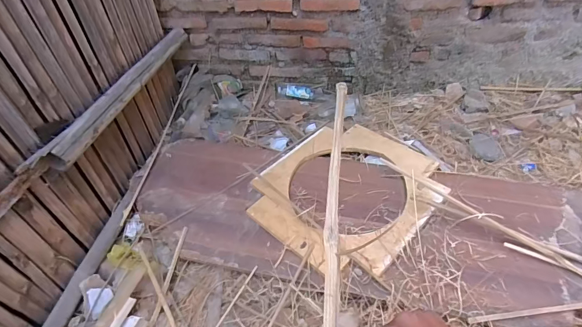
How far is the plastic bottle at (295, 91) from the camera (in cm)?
144.2
